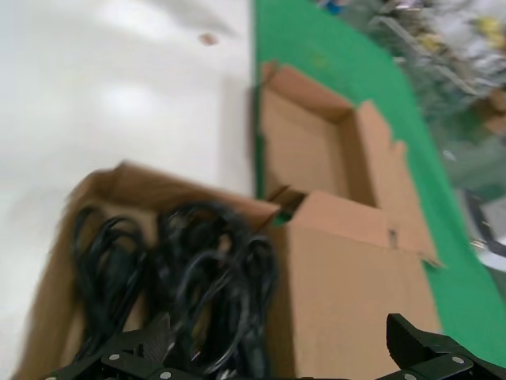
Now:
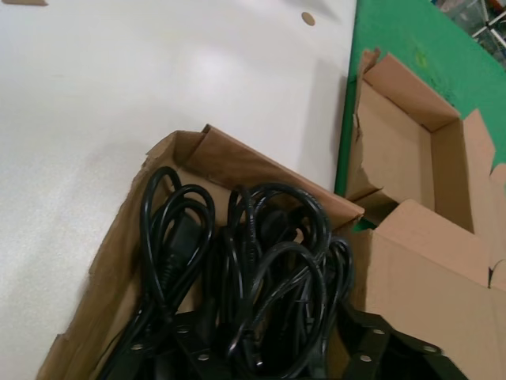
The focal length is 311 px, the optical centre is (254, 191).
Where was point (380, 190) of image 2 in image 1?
[290, 186]
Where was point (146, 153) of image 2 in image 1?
[69, 196]
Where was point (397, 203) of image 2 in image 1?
[304, 196]
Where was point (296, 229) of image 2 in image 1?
[221, 236]
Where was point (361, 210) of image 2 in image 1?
[276, 207]
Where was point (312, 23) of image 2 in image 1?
[212, 43]
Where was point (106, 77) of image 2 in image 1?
[14, 129]
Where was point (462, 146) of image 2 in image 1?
[359, 132]
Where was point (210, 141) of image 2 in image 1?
[127, 175]
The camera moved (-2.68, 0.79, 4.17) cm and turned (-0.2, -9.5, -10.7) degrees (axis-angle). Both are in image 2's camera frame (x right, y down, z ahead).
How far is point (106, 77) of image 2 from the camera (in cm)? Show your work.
Match in image 1: (14, 129)
Lens distortion: small
Without the rotation = (14, 129) rotated by (0.2, 9.5, 10.7) degrees = (101, 99)
Shift in y = 99 - 77 = 22 px
Pixels from centre = 99 - 191 = -92 px
Depth = (focal length * move down - pixels from centre * move ahead) / shift = (311 * 0.79 - (-92) * 4.17) / 22 = (245.69 - (-383.64)) / 22 = 629.33 / 22 = 28.6 cm
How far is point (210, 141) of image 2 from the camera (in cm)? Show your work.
Match in image 1: (127, 175)
Lens distortion: small
Without the rotation = (127, 175) rotated by (0.2, 9.5, 10.7) degrees = (188, 157)
Shift in x = 188 - 210 = -22 px
Pixels from centre = 188 - 254 = -66 px
Depth = (focal length * move right - pixels from centre * move ahead) / shift = (311 * (-2.68) - (-66) * 4.17) / (-22) = (-833.48 - (-275.22)) / (-22) = -558.26 / (-22) = 25.4 cm
